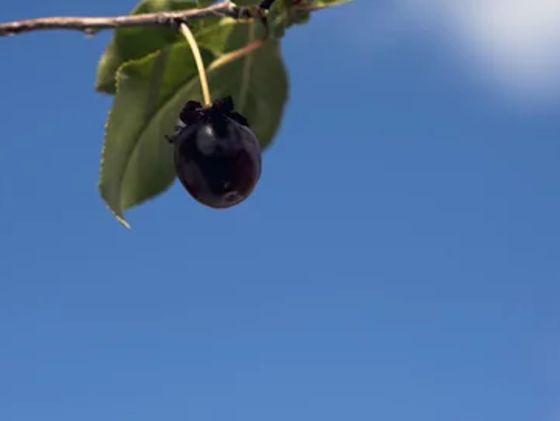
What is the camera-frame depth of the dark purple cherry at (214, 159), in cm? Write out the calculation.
Edges: (224, 97), (224, 208)
Physical size parallel to the image plane: about 2.1 cm
Size in the image = 208 - 97 = 111 px
Focal length: about 2110 px
Distance = focal length * physical size / size in the image = 2110 * 2.1 / 111 = 39.9 cm
